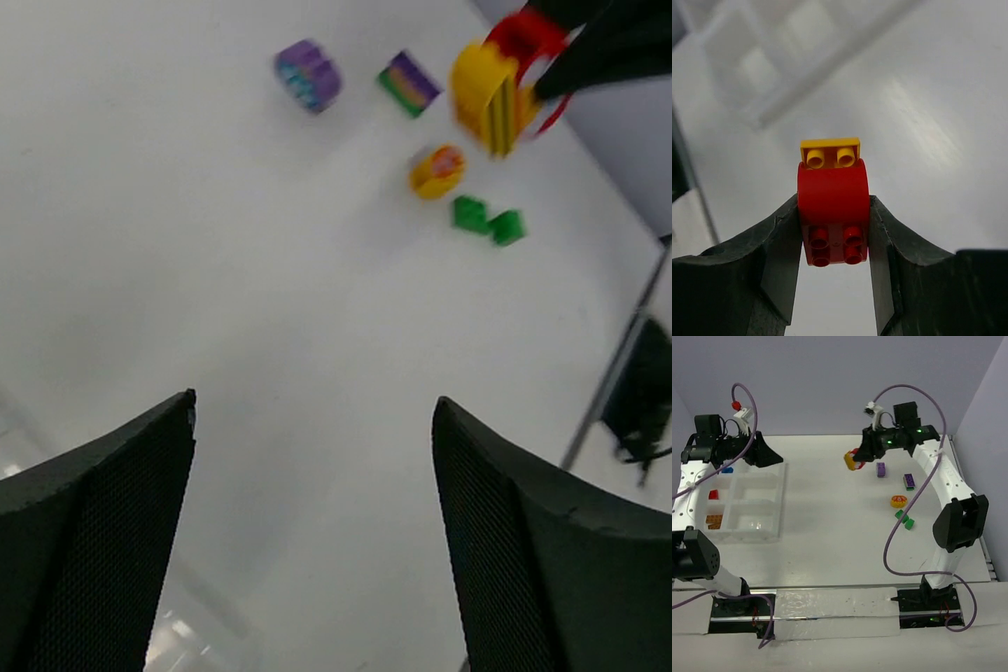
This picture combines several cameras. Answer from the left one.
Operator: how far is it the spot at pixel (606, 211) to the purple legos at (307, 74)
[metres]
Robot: 0.479m
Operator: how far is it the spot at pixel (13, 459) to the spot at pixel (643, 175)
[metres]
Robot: 0.854m
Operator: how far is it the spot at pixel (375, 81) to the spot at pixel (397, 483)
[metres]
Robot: 0.433m
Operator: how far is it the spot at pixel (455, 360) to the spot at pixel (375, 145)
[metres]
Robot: 0.244m
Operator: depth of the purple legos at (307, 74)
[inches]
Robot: 20.5in
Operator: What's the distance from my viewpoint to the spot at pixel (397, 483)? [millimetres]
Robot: 489mm
